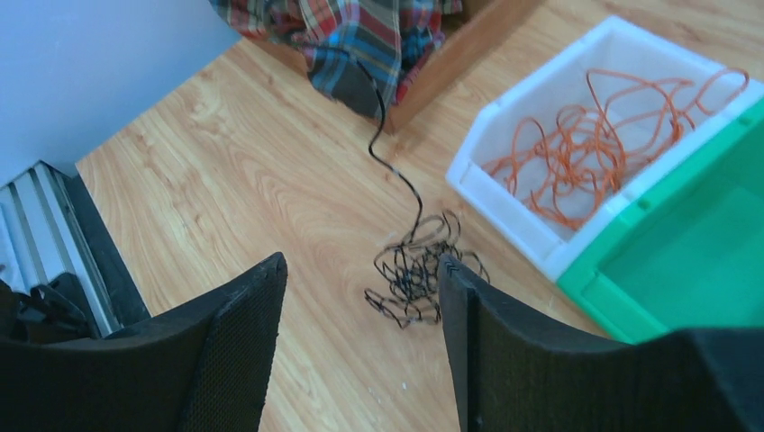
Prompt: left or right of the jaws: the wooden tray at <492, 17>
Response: right

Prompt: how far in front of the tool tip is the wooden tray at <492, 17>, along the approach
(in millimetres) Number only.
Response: 332

